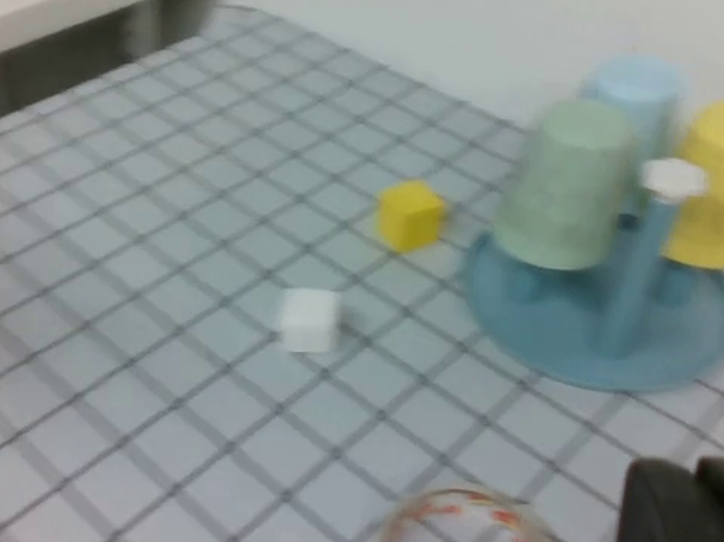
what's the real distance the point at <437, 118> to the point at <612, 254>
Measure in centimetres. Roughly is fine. Best guess: 21 centimetres.
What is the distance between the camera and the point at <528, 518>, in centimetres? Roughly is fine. It's about 47 centimetres away.
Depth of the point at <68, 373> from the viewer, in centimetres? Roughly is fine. It's roughly 54 centimetres from the lens.
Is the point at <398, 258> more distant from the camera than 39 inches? nope
